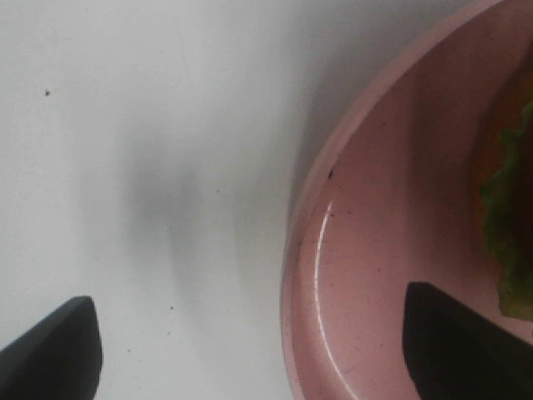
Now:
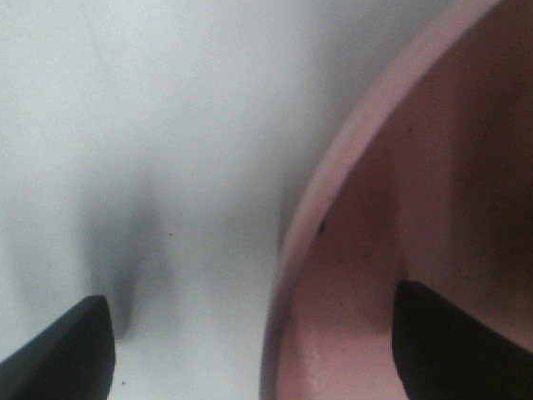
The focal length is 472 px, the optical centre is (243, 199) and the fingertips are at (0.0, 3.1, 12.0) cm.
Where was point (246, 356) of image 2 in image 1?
[265, 284]
